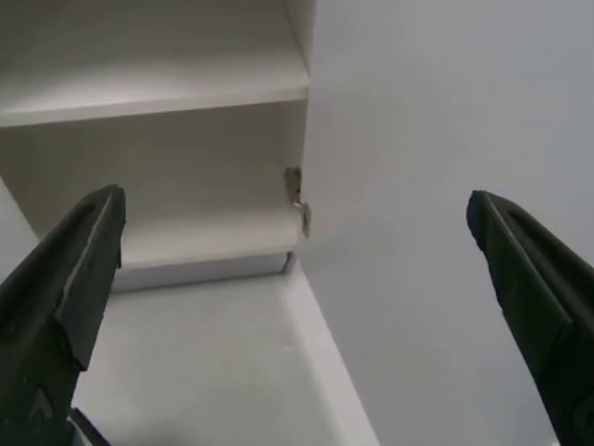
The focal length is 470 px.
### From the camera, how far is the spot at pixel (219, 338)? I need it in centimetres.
~73.8 cm

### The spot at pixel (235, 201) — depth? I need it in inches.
~29.8 in

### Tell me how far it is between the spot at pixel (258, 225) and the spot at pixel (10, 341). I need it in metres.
~0.661 m

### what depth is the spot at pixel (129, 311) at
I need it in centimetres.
~75.6 cm

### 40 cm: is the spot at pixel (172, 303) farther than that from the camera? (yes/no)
yes

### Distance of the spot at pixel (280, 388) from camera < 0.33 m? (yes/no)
no

